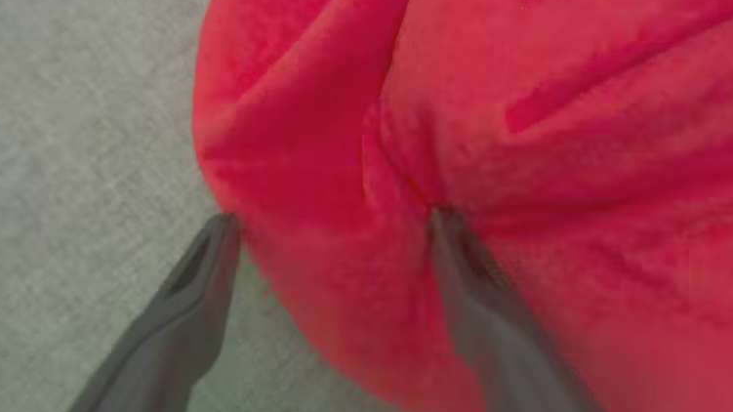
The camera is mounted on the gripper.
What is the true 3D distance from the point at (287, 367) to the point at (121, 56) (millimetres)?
Going straight from the point at (287, 367) to the point at (121, 56) covers 85 millimetres.
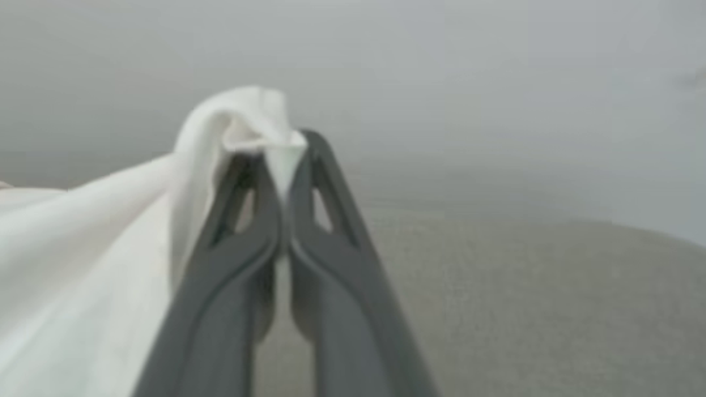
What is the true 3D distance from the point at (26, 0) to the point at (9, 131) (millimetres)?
Going straight from the point at (26, 0) to the point at (9, 131) covers 154 millimetres.
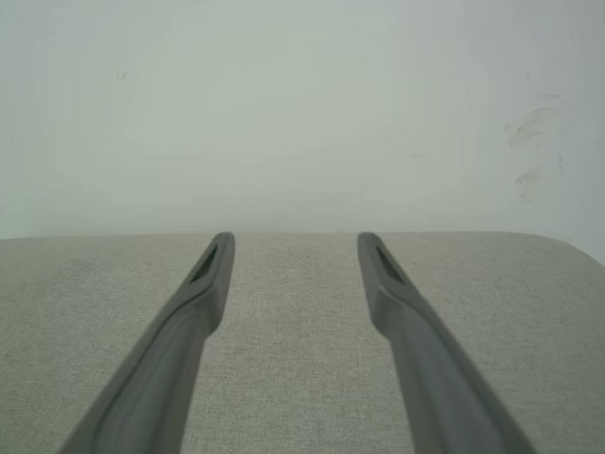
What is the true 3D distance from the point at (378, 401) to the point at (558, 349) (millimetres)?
Going straight from the point at (378, 401) to the point at (558, 349) covers 174 millimetres.
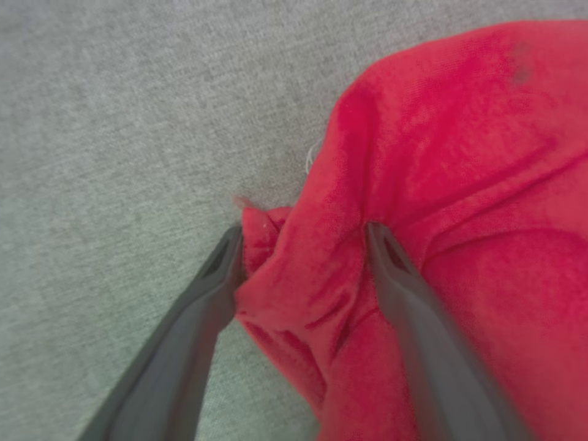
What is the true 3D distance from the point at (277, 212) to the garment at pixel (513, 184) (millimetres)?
Going straight from the point at (277, 212) to the garment at pixel (513, 184) covers 71 millimetres.
